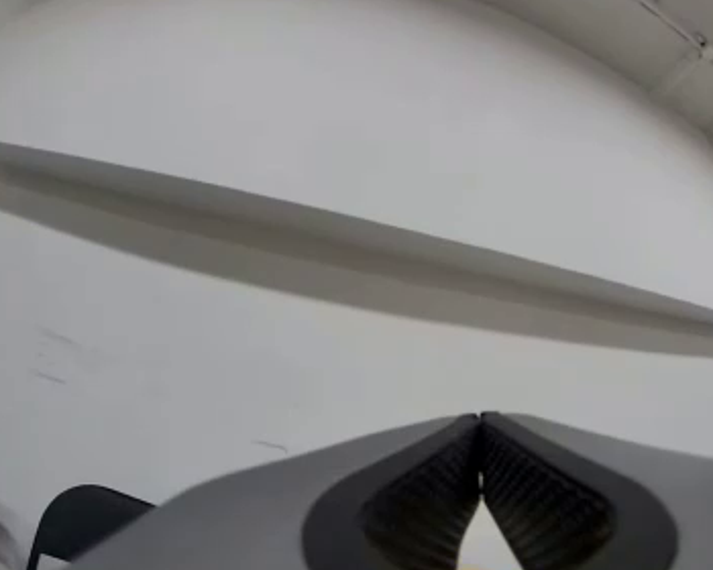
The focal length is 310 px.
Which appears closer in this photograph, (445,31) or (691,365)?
(691,365)

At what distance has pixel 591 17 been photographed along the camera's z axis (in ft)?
3.258

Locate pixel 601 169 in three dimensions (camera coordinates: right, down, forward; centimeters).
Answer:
(84.8, -42.3, 81.0)

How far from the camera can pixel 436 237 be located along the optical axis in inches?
26.36

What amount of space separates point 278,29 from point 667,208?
1.655 meters

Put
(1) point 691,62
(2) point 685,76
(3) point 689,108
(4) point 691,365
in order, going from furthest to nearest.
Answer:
(3) point 689,108
(2) point 685,76
(1) point 691,62
(4) point 691,365

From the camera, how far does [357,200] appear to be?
69.1 centimetres

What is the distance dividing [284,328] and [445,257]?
16.73 inches

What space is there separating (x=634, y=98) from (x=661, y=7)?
615mm

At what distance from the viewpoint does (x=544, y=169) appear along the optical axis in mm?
776

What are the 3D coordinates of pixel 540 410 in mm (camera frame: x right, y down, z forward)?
(460, 347, 678)

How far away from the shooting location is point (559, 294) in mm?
794

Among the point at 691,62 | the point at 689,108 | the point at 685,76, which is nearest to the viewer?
the point at 691,62

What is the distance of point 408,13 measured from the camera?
1.063 m

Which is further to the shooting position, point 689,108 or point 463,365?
point 689,108

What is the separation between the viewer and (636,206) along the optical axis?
0.761 meters

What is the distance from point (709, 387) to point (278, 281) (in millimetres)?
1630

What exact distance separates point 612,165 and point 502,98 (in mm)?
505

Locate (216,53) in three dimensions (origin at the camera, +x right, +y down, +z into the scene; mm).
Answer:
(-497, -704, 864)

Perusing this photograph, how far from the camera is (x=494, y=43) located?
1.049 metres

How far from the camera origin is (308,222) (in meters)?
0.746

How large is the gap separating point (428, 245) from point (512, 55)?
1084 millimetres

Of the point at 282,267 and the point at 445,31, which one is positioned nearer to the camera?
the point at 282,267
